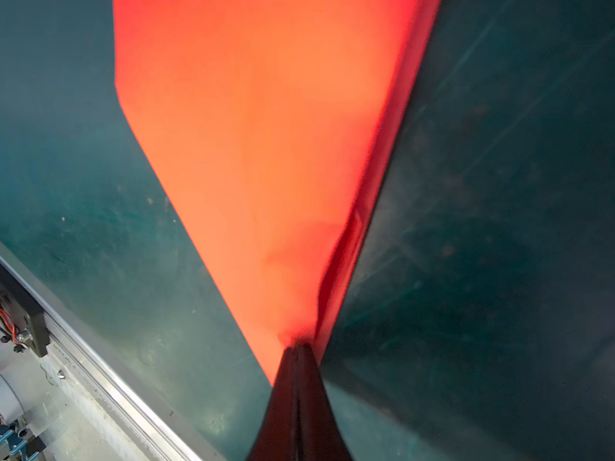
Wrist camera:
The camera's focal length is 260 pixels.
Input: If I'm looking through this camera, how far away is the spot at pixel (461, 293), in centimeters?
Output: 6.8 cm
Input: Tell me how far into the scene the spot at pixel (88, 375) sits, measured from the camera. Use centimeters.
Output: 22.5 cm
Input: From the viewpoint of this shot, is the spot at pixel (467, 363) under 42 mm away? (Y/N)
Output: N
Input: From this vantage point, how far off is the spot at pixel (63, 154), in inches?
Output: 4.9 in
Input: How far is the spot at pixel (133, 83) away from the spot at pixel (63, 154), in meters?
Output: 0.078 m
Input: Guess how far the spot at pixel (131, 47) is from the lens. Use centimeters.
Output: 7.9 cm
